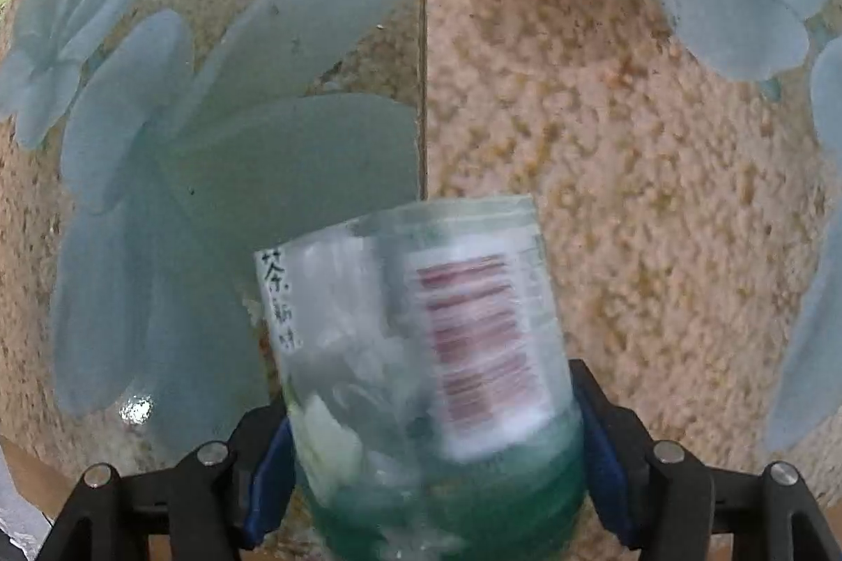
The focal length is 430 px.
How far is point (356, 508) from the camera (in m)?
0.061
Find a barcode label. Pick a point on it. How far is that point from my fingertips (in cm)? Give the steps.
Where the fingertips would meet: at (445, 375), depth ≈ 12.9 cm
Barcode label: at (493, 396), depth ≈ 6.4 cm
Forward = object depth - fingertip depth = 6.4 - 12.9 = -6.5 cm
Right of the fingertips ≈ 0.7 cm
Down from the fingertips ≈ -1.5 cm
Total distance = √(forward² + right² + down²) = √((-6.5)² + 0.7² + (-1.5)²) = 6.7 cm
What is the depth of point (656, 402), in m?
0.118
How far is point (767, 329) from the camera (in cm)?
11.4
